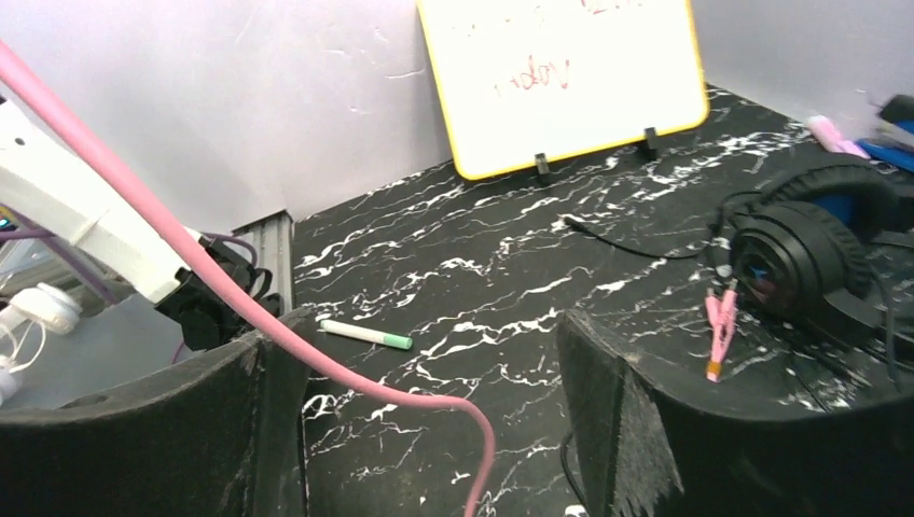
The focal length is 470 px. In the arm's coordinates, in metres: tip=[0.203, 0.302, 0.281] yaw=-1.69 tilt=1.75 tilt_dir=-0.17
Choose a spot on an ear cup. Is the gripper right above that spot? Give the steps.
Ear cup: at (852, 250)
Going straight down, the gripper lands: below the picture
Offset right in the picture ≈ 0.269 m
Offset up in the picture ≈ 0.165 m
Picture right, in the arm's axes = (cos(yaw), sin(yaw)) = (cos(-1.69), sin(-1.69)) = (-0.119, -0.993)
Picture up, in the arm's axes = (-sin(yaw), cos(yaw)) = (0.993, -0.119)
Move = offset right × picture right + offset up × picture up = 0.269 × (-0.119, -0.993) + 0.165 × (0.993, -0.119) = (0.132, -0.287) m
Goal = tip + move = (0.203, 0.302) + (0.132, -0.287) = (0.335, 0.015) m
Distance to move = √(0.132² + (-0.287)²) = 0.316 m
Lined up (within 0.02 m)? 0.316 ≥ 0.02, so no
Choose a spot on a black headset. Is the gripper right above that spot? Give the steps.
Black headset: at (829, 198)
Going straight down, the gripper lands: below the picture
Offset right in the picture ≈ 0.294 m
Offset up in the picture ≈ 0.234 m
Picture right, in the arm's axes = (cos(yaw), sin(yaw)) = (cos(-1.69), sin(-1.69)) = (-0.119, -0.993)
Picture up, in the arm's axes = (-sin(yaw), cos(yaw)) = (0.993, -0.119)
Move = offset right × picture right + offset up × picture up = 0.294 × (-0.119, -0.993) + 0.234 × (0.993, -0.119) = (0.197, -0.320) m
Goal = tip + move = (0.203, 0.302) + (0.197, -0.320) = (0.400, -0.018) m
Distance to move = √(0.197² + (-0.320)²) = 0.376 m
Lined up (within 0.02 m)? 0.376 ≥ 0.02, so no
